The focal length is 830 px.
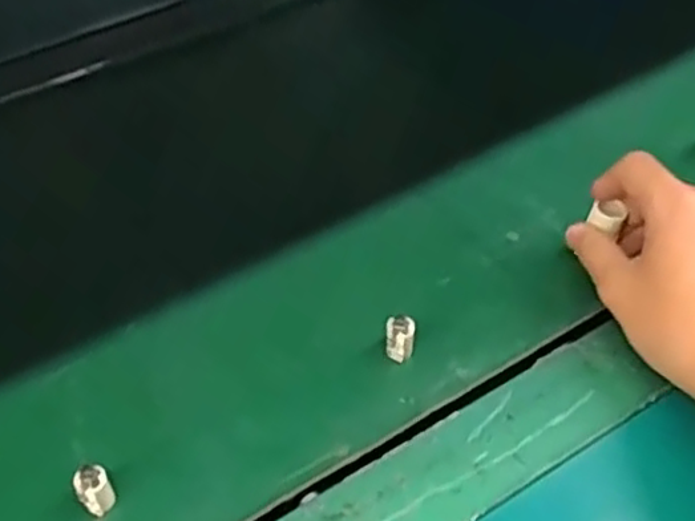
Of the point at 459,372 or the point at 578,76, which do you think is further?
the point at 578,76

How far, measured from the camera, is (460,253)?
0.49 m

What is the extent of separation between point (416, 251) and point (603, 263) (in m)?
0.11

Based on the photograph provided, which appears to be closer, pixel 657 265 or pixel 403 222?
pixel 657 265

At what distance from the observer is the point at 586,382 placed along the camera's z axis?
1.381ft

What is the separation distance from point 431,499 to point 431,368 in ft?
0.26

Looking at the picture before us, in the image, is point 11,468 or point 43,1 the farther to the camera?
point 43,1

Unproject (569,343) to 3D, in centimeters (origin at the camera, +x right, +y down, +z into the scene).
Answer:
(11.8, 4.4, 44.2)

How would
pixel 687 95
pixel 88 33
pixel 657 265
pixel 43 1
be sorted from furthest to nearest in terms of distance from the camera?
pixel 43 1 → pixel 88 33 → pixel 687 95 → pixel 657 265

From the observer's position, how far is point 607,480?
0.39 meters

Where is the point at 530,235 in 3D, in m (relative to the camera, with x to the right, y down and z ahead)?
(0.110, -0.015, 0.502)

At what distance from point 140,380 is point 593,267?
0.24m

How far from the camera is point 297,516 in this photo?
375 millimetres

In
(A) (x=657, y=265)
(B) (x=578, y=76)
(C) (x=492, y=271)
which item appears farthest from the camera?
(B) (x=578, y=76)

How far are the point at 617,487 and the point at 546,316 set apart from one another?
10.7 centimetres

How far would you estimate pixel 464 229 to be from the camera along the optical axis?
1.669ft

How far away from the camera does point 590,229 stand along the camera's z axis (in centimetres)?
45.9

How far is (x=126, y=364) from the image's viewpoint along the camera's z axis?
1.422 ft

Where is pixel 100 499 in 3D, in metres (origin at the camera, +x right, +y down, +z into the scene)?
(-0.113, 0.109, 0.373)

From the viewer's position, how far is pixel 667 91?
58.5 centimetres

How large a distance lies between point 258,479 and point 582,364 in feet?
0.57

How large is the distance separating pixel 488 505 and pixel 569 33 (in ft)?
1.93

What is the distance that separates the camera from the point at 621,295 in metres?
0.42
